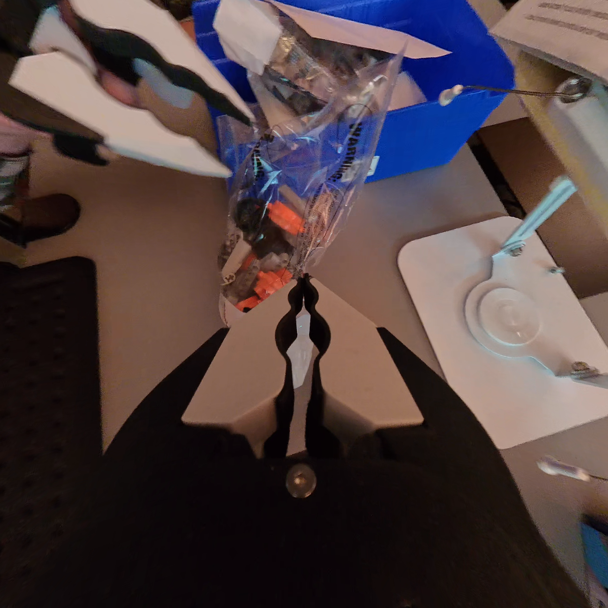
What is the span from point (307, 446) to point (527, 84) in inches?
12.46

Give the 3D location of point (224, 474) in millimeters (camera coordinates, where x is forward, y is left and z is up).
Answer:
(50, 16, -33)

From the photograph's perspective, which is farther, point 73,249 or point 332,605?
point 73,249

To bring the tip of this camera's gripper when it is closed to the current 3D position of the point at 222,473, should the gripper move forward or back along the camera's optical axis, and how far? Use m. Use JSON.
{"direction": "back", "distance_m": 0.102}

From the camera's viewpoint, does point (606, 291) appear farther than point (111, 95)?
Yes

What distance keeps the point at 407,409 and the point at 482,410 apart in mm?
245

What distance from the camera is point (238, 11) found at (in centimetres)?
19.6

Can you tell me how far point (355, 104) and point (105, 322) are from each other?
0.316m

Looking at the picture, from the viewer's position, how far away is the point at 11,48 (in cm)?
12.3

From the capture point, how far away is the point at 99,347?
10.91 inches

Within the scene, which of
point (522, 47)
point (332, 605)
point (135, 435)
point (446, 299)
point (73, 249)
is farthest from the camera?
point (73, 249)

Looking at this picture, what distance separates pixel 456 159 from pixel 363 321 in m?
0.357

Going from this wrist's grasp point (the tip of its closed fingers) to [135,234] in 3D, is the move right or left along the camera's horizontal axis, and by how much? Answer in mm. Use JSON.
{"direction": "left", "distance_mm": 209}

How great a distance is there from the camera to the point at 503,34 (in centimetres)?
16.4

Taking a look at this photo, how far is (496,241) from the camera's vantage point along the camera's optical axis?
298mm

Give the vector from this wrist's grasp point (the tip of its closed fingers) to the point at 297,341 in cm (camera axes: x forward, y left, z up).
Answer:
(8.2, 0.6, -4.9)

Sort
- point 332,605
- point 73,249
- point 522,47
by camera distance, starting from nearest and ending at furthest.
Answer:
point 332,605 → point 522,47 → point 73,249

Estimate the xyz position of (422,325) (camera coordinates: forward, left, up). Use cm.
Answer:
(27.7, -12.8, -2.3)

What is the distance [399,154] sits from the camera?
289 millimetres

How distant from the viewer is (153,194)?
33.2 centimetres

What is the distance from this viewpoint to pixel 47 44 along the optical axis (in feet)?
0.429

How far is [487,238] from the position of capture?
299 mm

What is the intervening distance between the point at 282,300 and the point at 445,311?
0.763 ft

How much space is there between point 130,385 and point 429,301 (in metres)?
0.330

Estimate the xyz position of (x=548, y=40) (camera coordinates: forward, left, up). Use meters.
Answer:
(0.137, -0.131, 0.141)

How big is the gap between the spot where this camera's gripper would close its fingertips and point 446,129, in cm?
25.6

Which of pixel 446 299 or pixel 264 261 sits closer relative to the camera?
pixel 264 261
